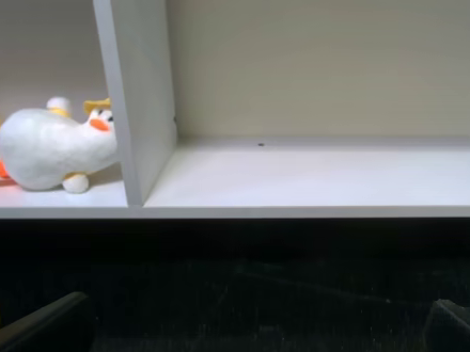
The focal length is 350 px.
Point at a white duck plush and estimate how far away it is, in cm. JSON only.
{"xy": [55, 149], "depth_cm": 31.4}
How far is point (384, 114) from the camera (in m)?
0.48
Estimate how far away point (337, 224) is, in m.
0.46
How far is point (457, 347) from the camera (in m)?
0.08
